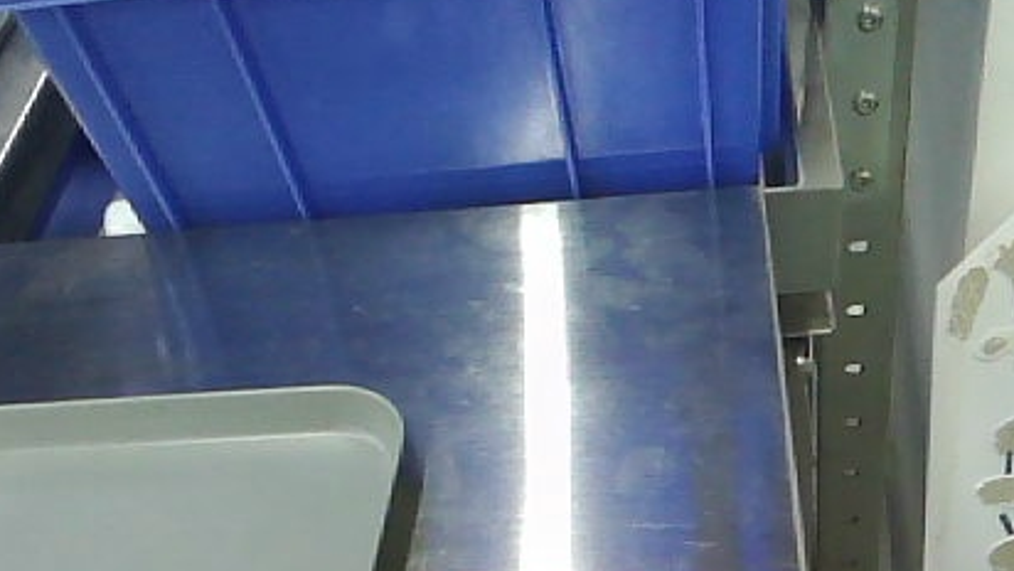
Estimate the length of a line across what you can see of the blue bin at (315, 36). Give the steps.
Real size ~ 31.4 cm
Edge pixels: (33, 36), (781, 36)
Size in pixels = 781 - 33 = 748 px
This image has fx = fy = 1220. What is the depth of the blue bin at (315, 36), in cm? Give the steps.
Distance = focal length * real size / size in pixels = 1220 * 31.4 / 748 = 51.2 cm
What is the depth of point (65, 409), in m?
0.476
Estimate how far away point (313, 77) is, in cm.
53.2
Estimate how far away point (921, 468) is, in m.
0.961
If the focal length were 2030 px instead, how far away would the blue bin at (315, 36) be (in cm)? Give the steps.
Distance = focal length * real size / size in pixels = 2030 * 31.4 / 748 = 85.2 cm
